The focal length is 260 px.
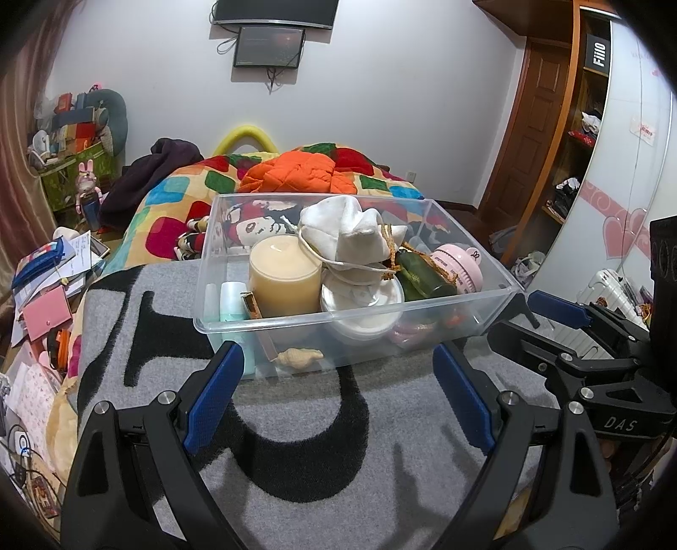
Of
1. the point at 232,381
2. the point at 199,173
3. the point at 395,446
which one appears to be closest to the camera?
the point at 232,381

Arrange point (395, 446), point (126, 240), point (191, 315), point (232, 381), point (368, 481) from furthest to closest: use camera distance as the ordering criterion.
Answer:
point (126, 240) > point (191, 315) > point (395, 446) > point (368, 481) > point (232, 381)

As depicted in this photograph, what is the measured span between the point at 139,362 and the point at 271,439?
0.123 meters

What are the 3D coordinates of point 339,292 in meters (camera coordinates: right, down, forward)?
(0.000, 0.015, 0.196)

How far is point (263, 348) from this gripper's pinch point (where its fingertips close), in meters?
0.051

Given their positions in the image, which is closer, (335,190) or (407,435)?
(407,435)

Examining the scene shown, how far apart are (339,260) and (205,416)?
0.131m

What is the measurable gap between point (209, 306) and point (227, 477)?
113mm

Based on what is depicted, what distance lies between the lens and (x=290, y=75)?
1.282 m

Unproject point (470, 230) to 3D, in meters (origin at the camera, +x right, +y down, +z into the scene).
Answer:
(1.171, -0.386, 2.100)

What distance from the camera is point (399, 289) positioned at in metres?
0.205

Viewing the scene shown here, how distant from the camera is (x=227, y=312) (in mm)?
182

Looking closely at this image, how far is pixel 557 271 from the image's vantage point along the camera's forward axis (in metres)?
1.065

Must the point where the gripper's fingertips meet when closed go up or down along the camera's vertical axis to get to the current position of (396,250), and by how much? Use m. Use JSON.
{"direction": "up", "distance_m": 0.056}

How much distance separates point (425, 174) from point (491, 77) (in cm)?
117.2

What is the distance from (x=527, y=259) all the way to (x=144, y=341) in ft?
5.947

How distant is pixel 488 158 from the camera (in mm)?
2071

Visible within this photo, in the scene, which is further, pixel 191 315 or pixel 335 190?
pixel 335 190

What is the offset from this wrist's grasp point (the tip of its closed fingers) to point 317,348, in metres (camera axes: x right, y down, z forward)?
(-0.014, 0.014, 0.035)

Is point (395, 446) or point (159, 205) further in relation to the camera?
point (159, 205)

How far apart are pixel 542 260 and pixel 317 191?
160.3 cm

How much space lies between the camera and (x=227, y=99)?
1.263 m

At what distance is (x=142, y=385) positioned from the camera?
0.142 meters

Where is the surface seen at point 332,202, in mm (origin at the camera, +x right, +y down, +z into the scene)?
(-5, -56, 201)

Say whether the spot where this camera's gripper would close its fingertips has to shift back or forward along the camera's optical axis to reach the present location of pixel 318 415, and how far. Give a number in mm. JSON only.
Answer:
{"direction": "forward", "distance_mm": 34}

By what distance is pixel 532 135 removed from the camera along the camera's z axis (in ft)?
4.929

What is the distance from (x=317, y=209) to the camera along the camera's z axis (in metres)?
0.202
